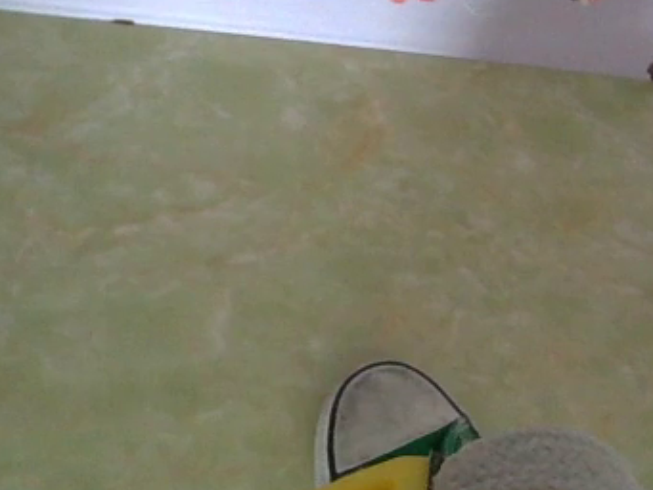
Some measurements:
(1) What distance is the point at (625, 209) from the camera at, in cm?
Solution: 57.6 centimeters.
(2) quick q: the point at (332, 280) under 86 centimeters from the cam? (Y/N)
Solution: Y
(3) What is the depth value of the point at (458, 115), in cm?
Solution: The point at (458, 115) sits about 59.6 centimeters away.
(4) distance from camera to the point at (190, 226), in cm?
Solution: It's about 47.3 centimeters away.
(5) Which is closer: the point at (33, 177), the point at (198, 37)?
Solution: It looks like the point at (33, 177) is nearer.
